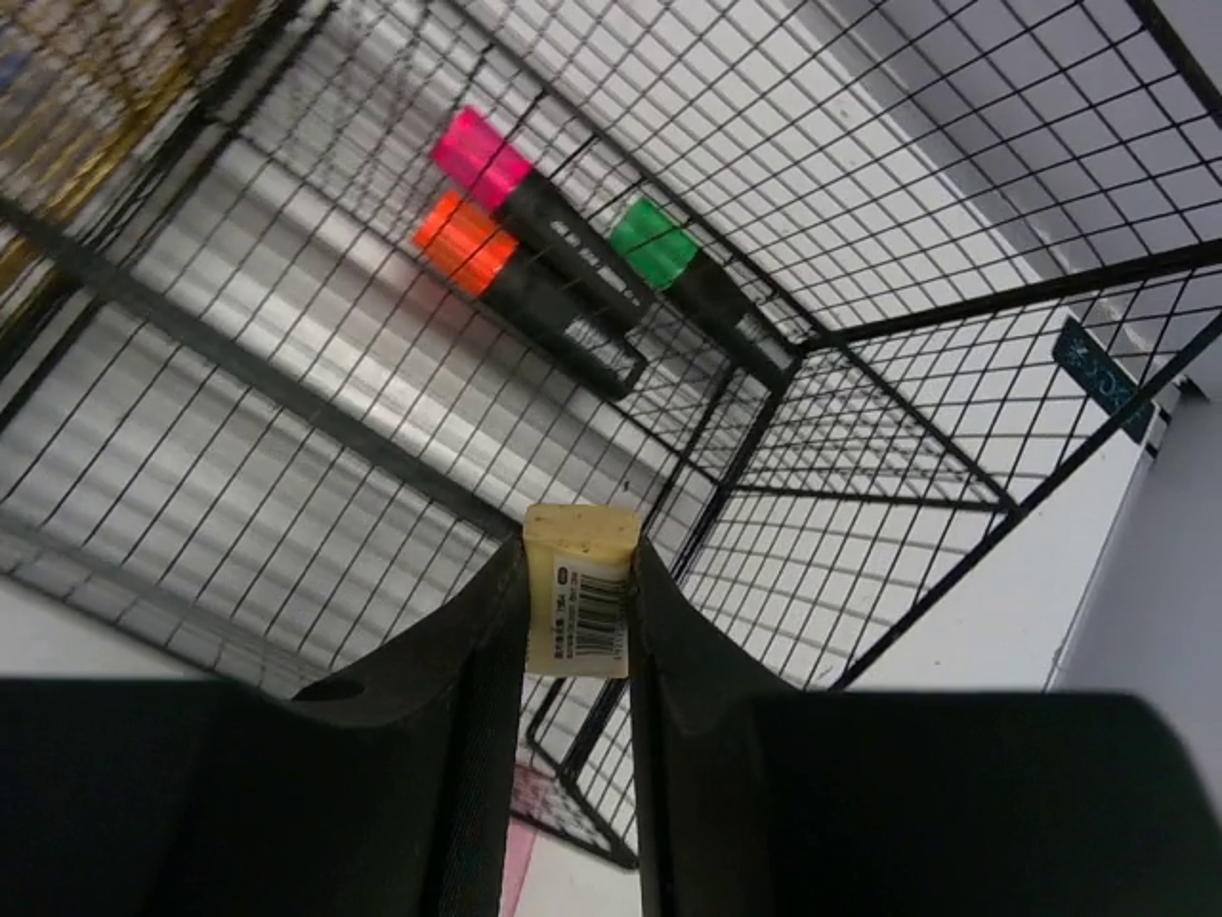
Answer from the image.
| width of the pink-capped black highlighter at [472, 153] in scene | 1.0 in. |
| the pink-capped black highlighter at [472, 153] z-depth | 11.0 in. |
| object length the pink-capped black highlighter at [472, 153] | 4.0 in. |
